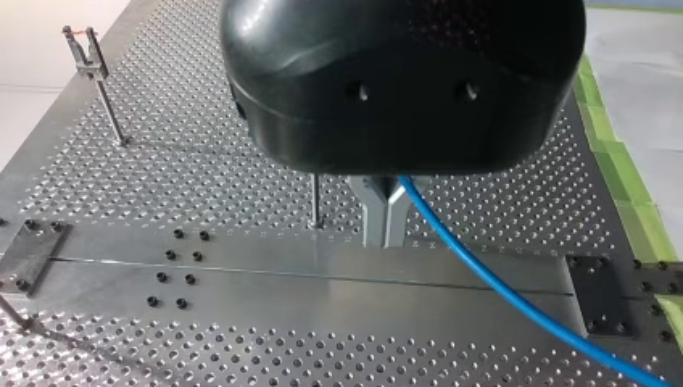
est. distance the spot at pixel 596,316 to the spot at pixel 129,158 (inches)	23.5
est. distance the spot at pixel 50,212 to the spot at pixel 619,310 (inches)	25.8
est. distance the spot at pixel 487,289 to the spot at pixel 136,278 (inches)	15.0
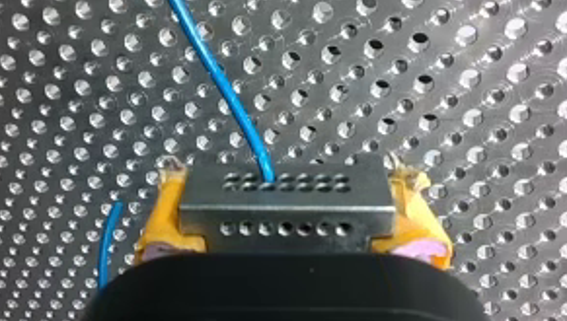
est. distance the table located at 556,65 to the connector located at 287,211 (inches)	7.4
est. distance the spot at pixel 14,183 to the spot at pixel 14,166 (inches)	0.6
est. distance the spot at pixel 482,30 to the spot at pixel 125,267 (inches)	10.4
